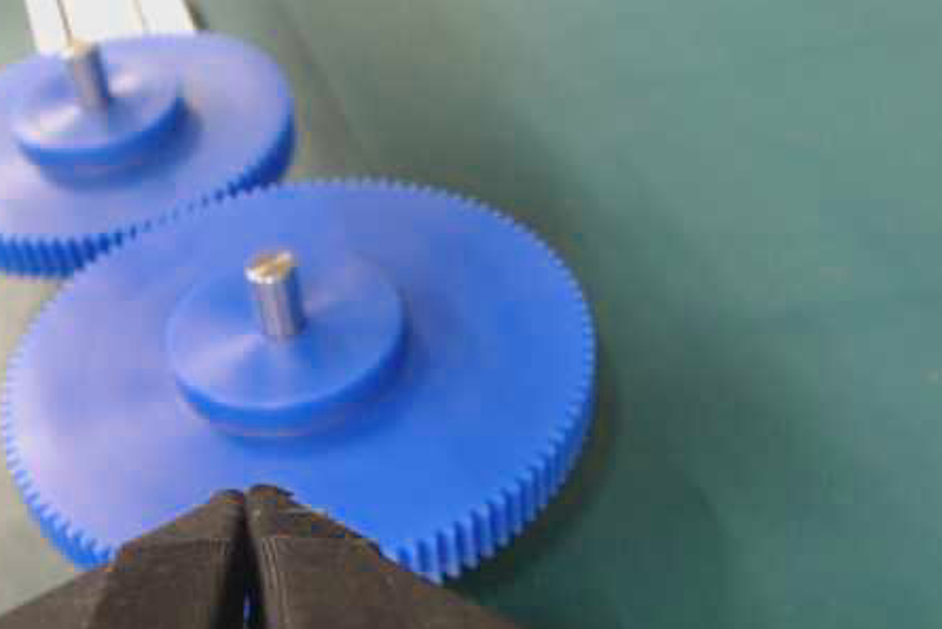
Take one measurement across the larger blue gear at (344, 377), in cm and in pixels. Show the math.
True size ≈ 14.9 cm
Edge pixels: (8, 364), (594, 388)
Size in the image = √((594 - 8)² + (388 - 364)²) = 586 px
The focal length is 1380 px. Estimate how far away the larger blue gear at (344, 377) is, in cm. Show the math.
Distance = focal length · true size / size in the image = 1380 · 14.9 / 586 = 35.1 cm
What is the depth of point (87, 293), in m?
0.38
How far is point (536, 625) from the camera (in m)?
0.34
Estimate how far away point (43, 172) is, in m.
0.42
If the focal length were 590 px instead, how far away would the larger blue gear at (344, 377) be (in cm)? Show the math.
Distance = focal length · true size / size in the image = 590 · 14.9 / 586 = 15.0 cm
